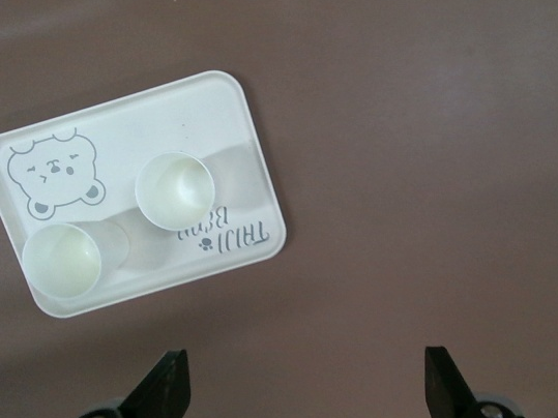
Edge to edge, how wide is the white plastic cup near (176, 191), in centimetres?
around 8.1 centimetres
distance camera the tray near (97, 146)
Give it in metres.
around 0.458 metres
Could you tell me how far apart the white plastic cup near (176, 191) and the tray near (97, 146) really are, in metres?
around 0.117 metres
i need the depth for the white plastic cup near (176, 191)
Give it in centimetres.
around 43.4 centimetres
